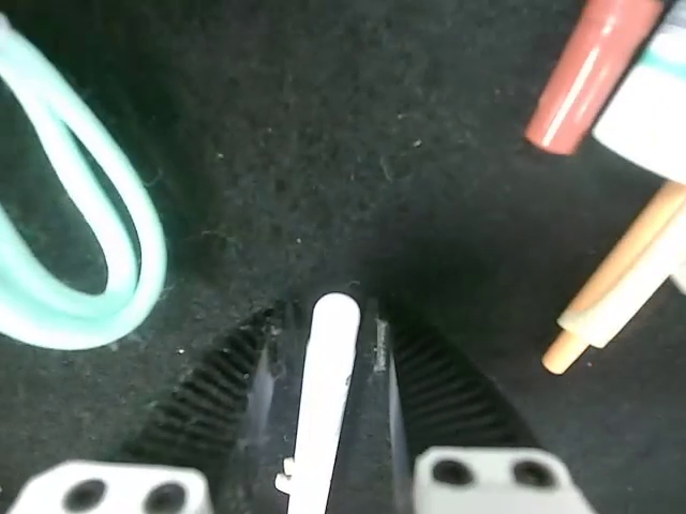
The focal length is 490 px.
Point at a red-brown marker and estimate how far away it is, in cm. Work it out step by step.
Position in the image: (586, 80)
Edges: (562, 53), (616, 84)
Size in the image = √((616 − 562)² + (84 − 53)²) = 62 px
Physical size ≈ 1.0 cm
Distance from the camera = focal length × physical size ÷ size in the image = 490 × 1.0 ÷ 62 = 7.9 cm
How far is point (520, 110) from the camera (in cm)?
9.3
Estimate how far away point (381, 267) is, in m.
0.115
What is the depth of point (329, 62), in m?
0.091
